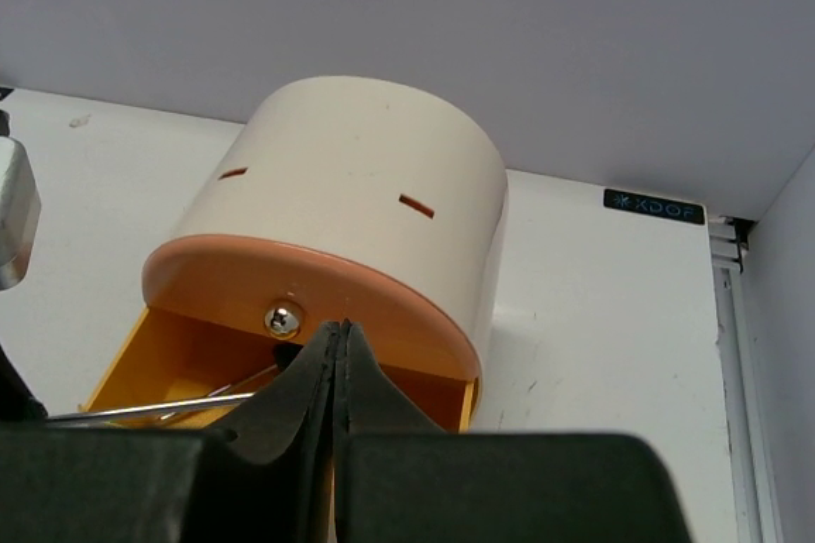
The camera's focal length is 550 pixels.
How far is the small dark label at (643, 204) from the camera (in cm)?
59.9
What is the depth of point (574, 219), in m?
0.63
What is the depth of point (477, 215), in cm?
34.5
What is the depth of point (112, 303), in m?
0.58
